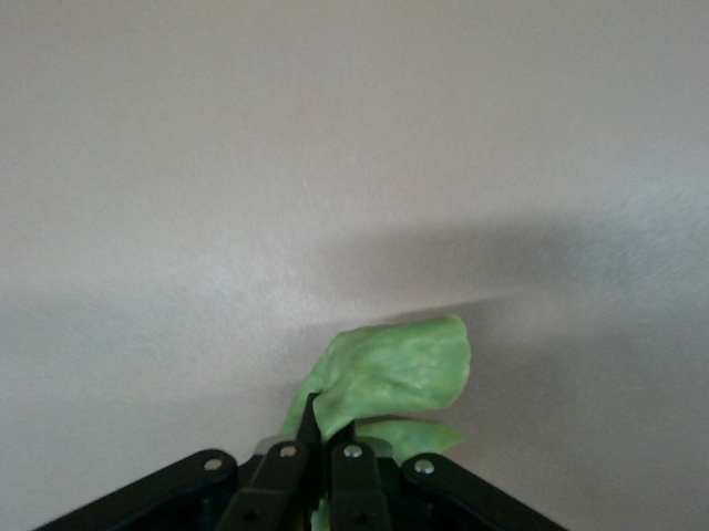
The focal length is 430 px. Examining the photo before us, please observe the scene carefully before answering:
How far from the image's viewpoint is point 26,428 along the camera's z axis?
0.202 meters

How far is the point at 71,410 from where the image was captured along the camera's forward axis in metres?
0.201

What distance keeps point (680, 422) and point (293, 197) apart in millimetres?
193

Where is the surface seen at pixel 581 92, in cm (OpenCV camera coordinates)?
(9.7, -7.7, 18.5)

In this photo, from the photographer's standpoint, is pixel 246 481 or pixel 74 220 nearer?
pixel 246 481

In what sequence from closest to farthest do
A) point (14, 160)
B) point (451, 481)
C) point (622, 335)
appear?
point (451, 481) < point (622, 335) < point (14, 160)

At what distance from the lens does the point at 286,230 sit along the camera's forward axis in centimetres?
19.4

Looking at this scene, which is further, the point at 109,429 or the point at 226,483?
the point at 109,429

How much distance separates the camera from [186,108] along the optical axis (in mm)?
198

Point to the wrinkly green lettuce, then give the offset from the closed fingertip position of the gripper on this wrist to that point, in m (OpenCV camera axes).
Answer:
(393, 377), offset (0.022, -0.027, -0.025)

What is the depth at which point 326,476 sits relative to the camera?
0.126 meters

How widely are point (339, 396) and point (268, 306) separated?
7.0cm

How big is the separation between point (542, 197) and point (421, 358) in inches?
3.78

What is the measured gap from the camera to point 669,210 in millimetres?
182

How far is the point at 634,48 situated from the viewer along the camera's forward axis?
0.602 feet

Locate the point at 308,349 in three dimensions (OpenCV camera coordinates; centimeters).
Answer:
(-2.2, 3.5, 19.3)

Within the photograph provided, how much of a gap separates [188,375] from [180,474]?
96 mm

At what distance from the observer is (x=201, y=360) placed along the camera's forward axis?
19.6cm
